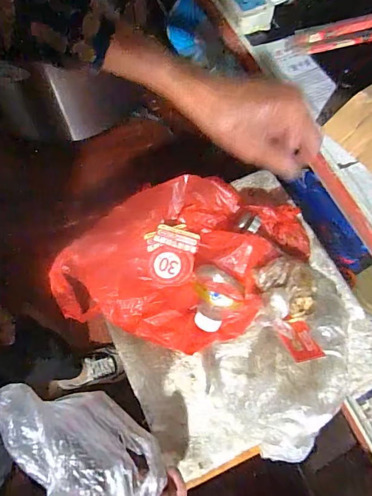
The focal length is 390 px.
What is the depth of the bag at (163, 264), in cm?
47.6
